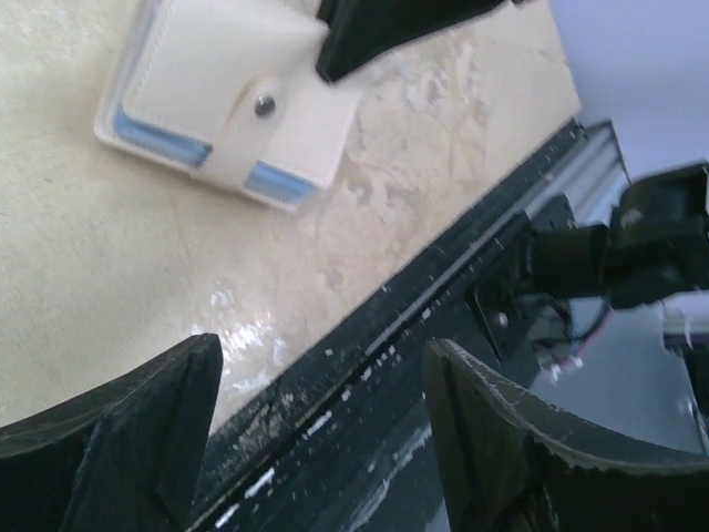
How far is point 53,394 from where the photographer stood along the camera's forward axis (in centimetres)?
18.6

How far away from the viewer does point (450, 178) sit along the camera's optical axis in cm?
38.0

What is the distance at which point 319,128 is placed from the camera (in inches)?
8.54

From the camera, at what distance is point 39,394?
183mm

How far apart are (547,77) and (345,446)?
0.447 m

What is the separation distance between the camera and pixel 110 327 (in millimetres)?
203

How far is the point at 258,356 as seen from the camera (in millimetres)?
250

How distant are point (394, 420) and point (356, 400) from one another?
0.035 meters

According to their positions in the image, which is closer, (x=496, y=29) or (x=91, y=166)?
(x=91, y=166)

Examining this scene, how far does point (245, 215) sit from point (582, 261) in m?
0.260

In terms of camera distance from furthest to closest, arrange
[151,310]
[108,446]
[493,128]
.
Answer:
[493,128] > [151,310] > [108,446]

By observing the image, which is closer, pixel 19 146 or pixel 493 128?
pixel 19 146

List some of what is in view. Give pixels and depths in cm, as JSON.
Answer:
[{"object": "mottled beige table", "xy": [36, 277], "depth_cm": 18.6}]

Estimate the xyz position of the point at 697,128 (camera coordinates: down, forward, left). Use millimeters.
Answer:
(-160, 555, -398)

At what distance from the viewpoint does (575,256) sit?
371 millimetres

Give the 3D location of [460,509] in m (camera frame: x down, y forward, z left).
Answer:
(0.053, 0.104, -0.023)

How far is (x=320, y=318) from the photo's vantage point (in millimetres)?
280

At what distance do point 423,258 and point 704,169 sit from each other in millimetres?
202
